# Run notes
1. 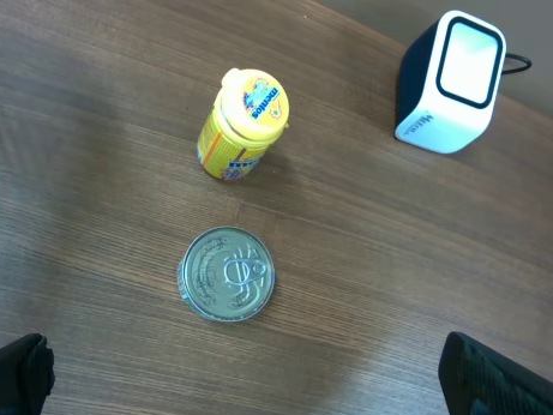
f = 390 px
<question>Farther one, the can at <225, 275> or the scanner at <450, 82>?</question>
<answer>the scanner</answer>
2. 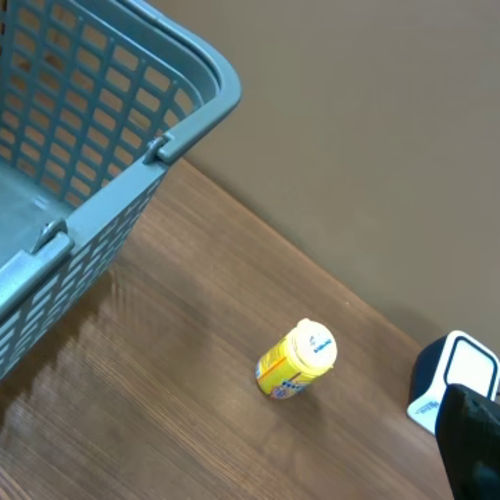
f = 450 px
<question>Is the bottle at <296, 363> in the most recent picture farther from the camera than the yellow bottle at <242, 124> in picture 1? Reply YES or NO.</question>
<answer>YES</answer>
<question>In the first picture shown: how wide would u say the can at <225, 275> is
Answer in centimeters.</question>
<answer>7.8 centimetres</answer>
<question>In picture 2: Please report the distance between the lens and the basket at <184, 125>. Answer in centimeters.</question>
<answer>29.5 centimetres</answer>
